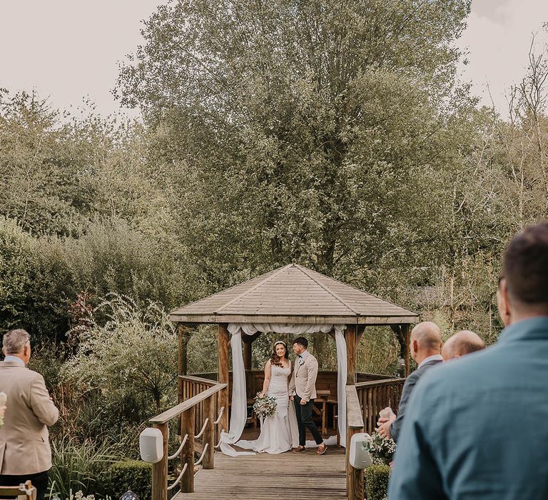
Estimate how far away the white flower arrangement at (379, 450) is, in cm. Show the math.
Opposite edges: (375, 431), (375, 463)
Physical size: about 29.1 cm
Size in pixels = 463 - 431 = 32 px
Focal length: about 680 px
Depth = focal length * physical size / size in pixels = 680 * 29.1 / 32 = 618.4 cm
